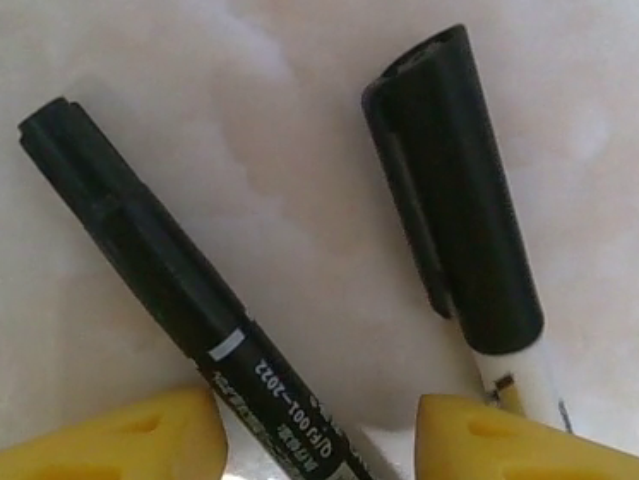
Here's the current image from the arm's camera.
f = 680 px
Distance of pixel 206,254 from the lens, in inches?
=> 3.5 in
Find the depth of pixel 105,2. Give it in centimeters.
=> 7.9 cm
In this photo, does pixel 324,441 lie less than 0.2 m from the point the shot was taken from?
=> yep
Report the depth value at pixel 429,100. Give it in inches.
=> 3.0 in
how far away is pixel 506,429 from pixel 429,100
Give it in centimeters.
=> 4.0 cm
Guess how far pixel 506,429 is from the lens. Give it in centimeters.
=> 8.2 cm
